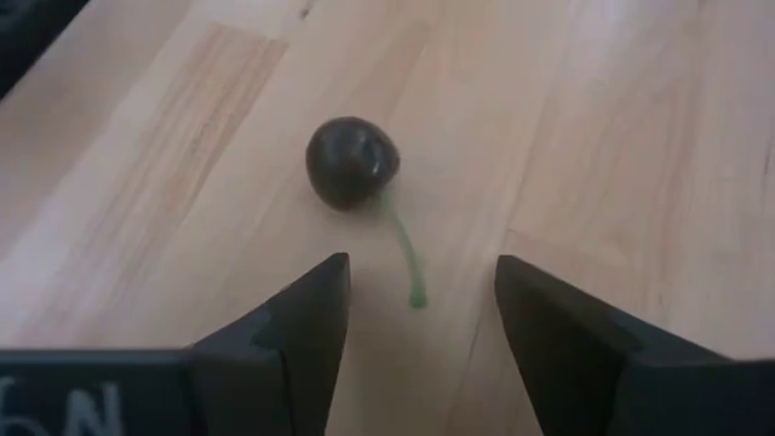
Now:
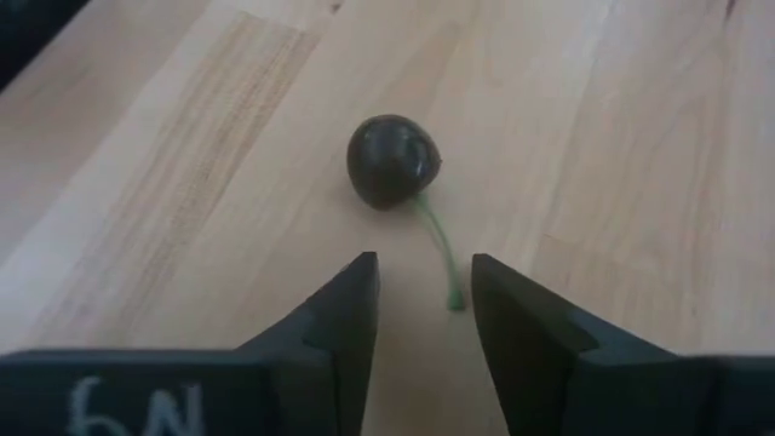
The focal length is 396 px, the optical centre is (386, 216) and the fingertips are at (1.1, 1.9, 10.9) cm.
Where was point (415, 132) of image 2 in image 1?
[373, 134]
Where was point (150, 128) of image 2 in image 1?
[128, 140]
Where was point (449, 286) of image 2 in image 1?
[412, 284]
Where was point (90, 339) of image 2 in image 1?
[71, 340]
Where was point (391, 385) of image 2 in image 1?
[356, 382]
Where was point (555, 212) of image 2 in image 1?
[519, 206]
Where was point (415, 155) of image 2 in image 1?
[372, 156]
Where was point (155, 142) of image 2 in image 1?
[132, 153]
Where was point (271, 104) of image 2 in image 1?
[241, 112]
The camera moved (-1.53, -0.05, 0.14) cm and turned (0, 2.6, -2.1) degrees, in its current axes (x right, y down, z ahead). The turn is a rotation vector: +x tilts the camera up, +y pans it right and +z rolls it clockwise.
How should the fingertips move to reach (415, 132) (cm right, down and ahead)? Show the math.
In image 1: (373, 134)
Lens distortion: small
With the camera's turn undone = (373, 134) rotated by (0, -2.6, 2.1) degrees = (358, 133)
Disparity in x = 358 - 415 = -57 px
Pixels from centre = 358 - 386 = -28 px
Depth = (focal length × move right - pixels from centre × move ahead) / disparity = (396 × (-1.53) - (-28) × 0.14) / (-57) = (-605.88 - (-3.92)) / (-57) = -601.96 / (-57) = 10.6 cm
Right of the camera = (x - centre x) × depth / focal length = (415 - 386) × 10.6 / 396 = 0.8 cm
Down from the camera = (y - centre y) × depth / focal length = (132 - 216) × 10.6 / 396 = -2.2 cm
Offset = (right, down, depth) - fingertips = (0.8, -2.2, 10.6) - (1.1, 1.9, 10.9) = (-0.3, -4.1, -0.3) cm
Would closing now pinch that exact spot? no
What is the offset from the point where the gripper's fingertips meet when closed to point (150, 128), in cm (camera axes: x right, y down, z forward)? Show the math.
In image 1: (128, 140)
Lens distortion: small
With the camera's turn undone = (128, 140) rotated by (0, -2.6, 2.1) degrees = (105, 128)
Disparity in x = 105 - 150 = -45 px
Pixels from centre = 105 - 386 = -281 px
Depth = (focal length × move right - pixels from centre × move ahead) / disparity = (396 × (-1.53) - (-281) × 0.14) / (-45) = (-605.88 - (-39.34)) / (-45) = -566.54 / (-45) = 12.6 cm
Right of the camera = (x - centre x) × depth / focal length = (150 - 386) × 12.6 / 396 = -7.5 cm
Down from the camera = (y - centre y) × depth / focal length = (128 - 216) × 12.6 / 396 = -2.8 cm
Offset = (right, down, depth) - fingertips = (-7.5, -2.8, 12.6) - (1.1, 1.9, 10.9) = (-8.6, -4.7, 1.7) cm
Would closing now pinch that exact spot? no
